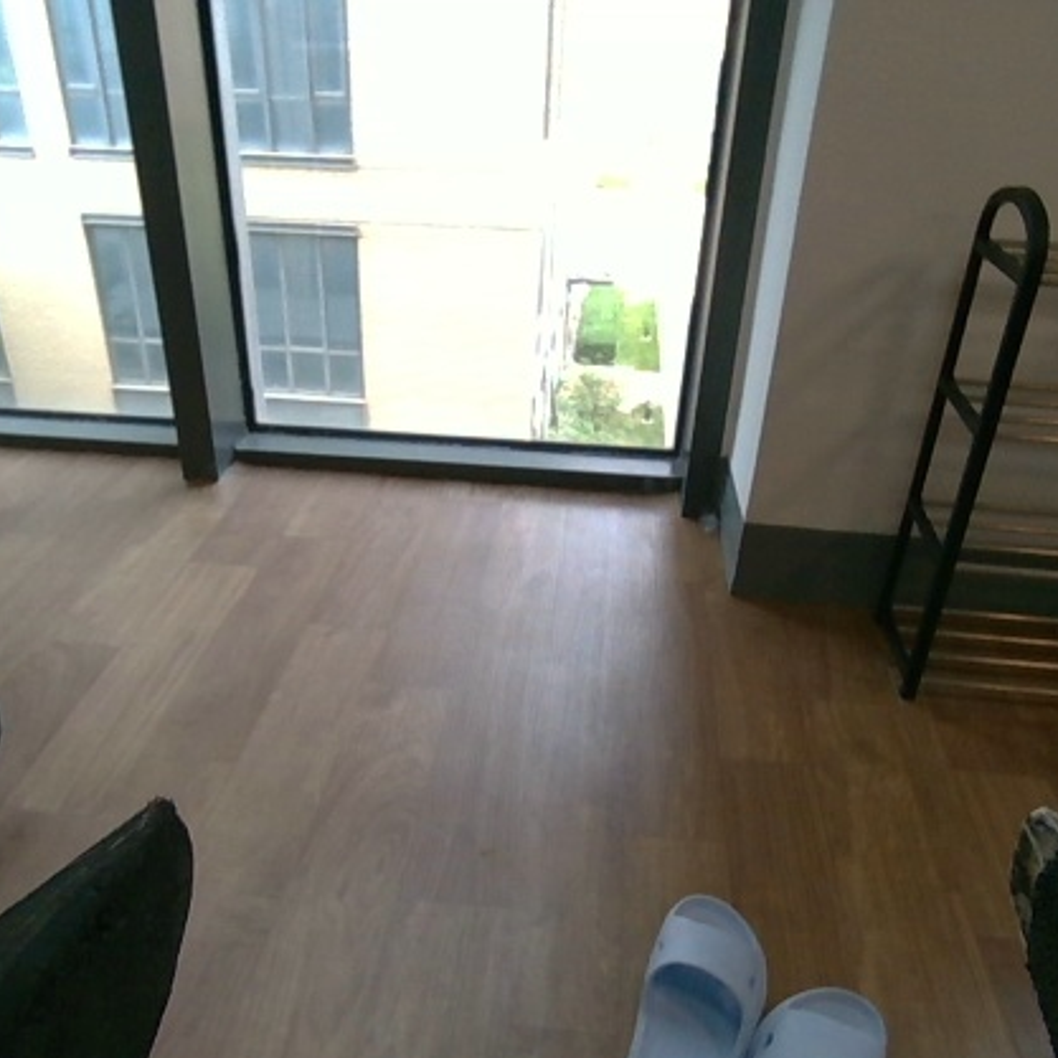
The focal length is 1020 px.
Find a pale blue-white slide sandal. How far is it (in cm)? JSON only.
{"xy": [701, 1000], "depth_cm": 71.5}
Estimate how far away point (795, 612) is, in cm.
116.8
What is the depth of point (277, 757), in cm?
94.2
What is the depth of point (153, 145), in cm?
131.5
